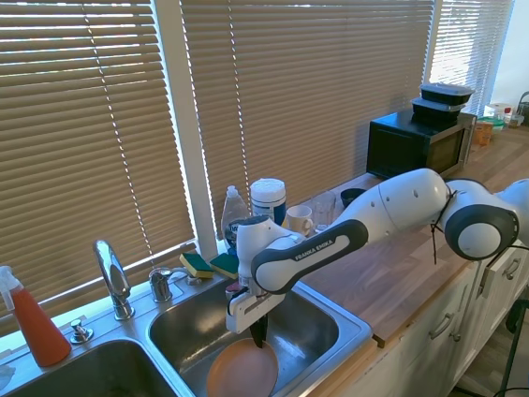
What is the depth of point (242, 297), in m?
0.888
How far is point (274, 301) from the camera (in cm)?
98.4
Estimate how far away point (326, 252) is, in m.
0.743
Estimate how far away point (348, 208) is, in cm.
76.6
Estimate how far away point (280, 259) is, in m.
0.759
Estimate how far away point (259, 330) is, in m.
0.961
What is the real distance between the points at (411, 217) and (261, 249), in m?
0.337
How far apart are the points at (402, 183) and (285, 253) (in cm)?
26.8
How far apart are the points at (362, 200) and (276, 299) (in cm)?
38.6
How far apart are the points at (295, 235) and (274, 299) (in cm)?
21.0
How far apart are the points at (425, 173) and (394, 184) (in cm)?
6.0
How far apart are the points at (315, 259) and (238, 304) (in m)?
0.237
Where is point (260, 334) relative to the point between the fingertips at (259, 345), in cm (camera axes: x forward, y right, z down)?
-2.6, 0.5, -3.7
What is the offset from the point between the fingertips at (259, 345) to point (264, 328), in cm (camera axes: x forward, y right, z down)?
-1.6, 1.4, -5.1
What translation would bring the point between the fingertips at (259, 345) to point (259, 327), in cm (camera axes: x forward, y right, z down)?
-3.6, 0.4, -5.9
